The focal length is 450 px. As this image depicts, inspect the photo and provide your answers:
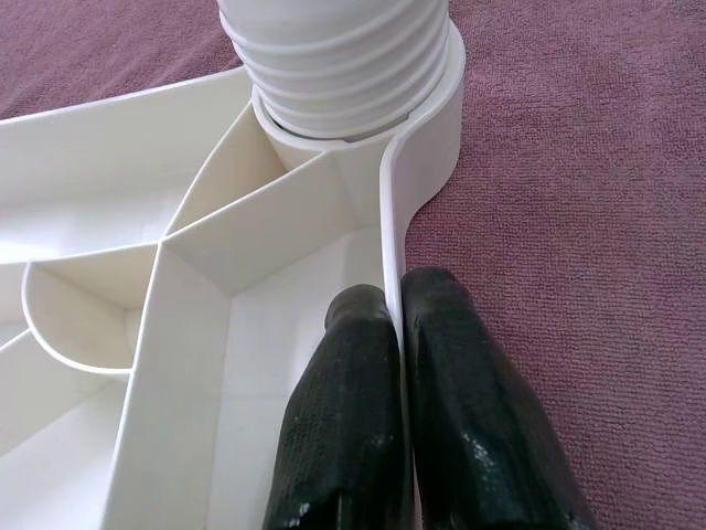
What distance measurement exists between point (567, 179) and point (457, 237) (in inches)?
1.36

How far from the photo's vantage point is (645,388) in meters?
0.10

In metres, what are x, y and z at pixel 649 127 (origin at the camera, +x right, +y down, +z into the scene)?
(0.080, -0.037, 0.123)

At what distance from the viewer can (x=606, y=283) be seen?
0.357ft

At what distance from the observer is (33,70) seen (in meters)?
0.26

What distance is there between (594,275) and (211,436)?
11.3 centimetres

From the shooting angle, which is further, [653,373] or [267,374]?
[267,374]

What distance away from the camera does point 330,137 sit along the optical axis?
0.383ft

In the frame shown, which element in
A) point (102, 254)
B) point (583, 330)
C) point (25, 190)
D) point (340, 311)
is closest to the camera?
point (340, 311)

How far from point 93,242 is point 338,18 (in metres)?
0.15

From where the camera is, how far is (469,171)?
13.3cm

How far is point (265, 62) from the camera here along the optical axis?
0.300ft

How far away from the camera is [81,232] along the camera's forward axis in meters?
0.19

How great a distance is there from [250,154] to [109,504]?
0.10m

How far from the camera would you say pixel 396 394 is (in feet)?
0.20

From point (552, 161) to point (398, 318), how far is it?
0.08m

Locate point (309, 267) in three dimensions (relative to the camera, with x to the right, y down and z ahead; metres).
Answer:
(-0.016, 0.001, 0.147)

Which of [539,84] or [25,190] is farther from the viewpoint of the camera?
[25,190]

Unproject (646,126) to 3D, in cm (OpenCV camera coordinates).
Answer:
(8.0, -3.8, 12.3)

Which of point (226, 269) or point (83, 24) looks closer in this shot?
point (226, 269)

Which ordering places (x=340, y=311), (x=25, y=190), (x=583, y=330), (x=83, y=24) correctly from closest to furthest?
(x=340, y=311), (x=583, y=330), (x=25, y=190), (x=83, y=24)

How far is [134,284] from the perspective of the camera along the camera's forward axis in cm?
14.4

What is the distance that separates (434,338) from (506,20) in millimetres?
140
